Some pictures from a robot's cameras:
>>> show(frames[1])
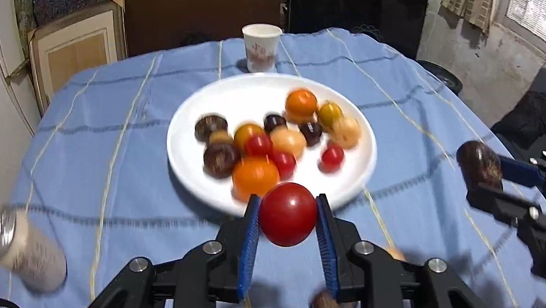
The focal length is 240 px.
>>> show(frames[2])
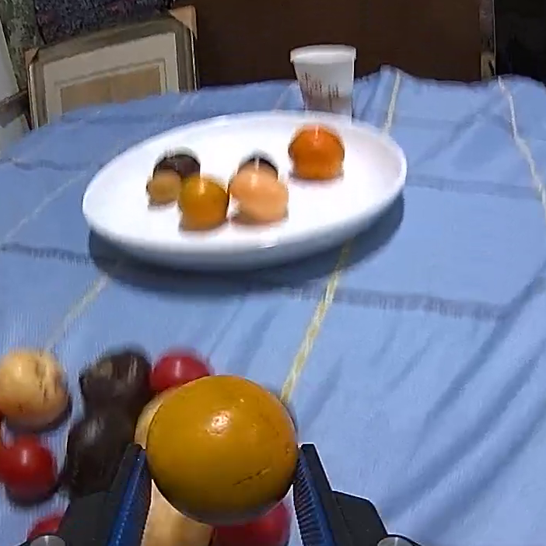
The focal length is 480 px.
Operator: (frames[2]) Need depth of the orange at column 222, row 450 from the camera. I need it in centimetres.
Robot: 10 centimeters
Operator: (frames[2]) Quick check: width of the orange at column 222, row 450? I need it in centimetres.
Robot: 4 centimeters
